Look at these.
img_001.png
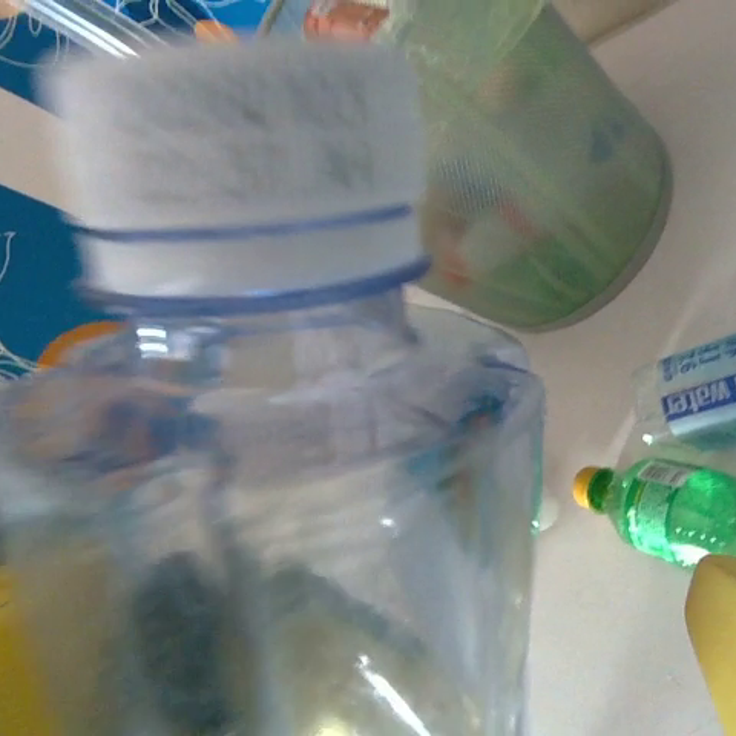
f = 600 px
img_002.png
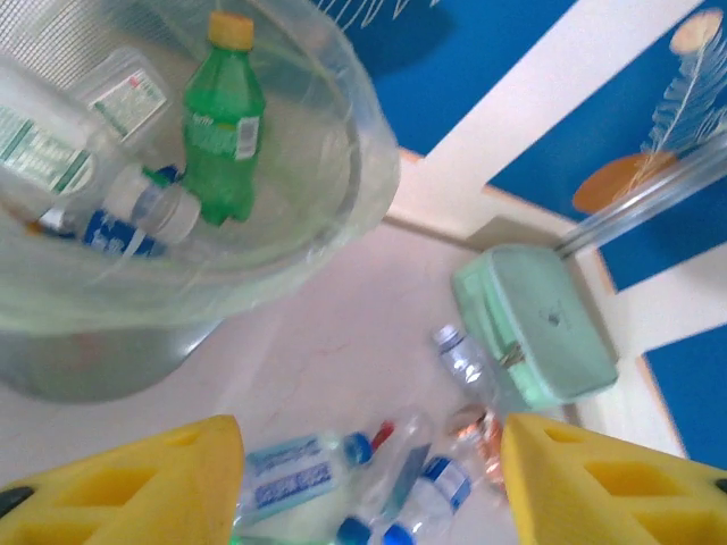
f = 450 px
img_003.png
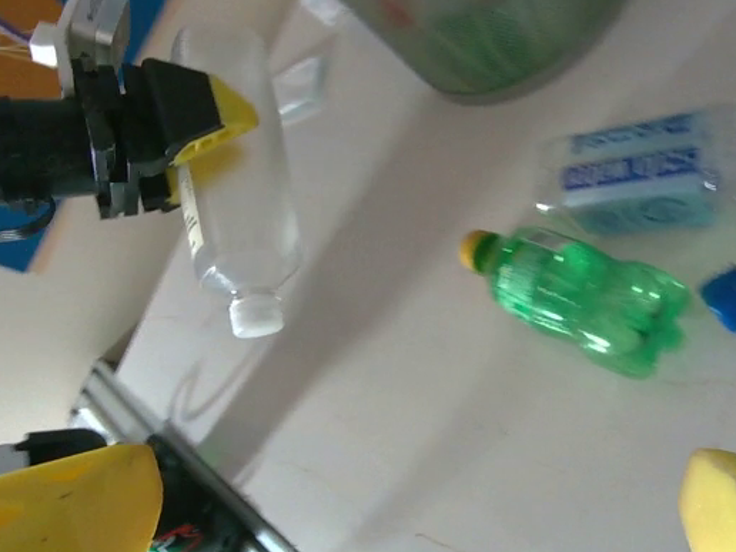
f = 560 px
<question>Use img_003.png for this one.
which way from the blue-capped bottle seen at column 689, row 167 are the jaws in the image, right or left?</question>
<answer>left</answer>
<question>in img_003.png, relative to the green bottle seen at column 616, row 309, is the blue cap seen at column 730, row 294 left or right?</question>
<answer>right</answer>
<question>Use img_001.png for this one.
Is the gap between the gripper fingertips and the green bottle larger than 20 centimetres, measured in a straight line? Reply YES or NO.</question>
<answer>YES</answer>
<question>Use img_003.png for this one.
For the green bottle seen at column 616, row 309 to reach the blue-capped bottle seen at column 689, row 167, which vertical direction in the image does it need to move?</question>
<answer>up</answer>
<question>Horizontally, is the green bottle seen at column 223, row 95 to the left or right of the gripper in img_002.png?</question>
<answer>left</answer>
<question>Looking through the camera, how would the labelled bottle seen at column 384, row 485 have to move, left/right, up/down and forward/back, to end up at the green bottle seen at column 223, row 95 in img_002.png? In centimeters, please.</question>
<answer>left: 12.2 centimetres, up: 34.5 centimetres, back: 13.6 centimetres</answer>
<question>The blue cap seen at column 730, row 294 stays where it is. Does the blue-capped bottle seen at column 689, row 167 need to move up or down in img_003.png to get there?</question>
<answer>down</answer>
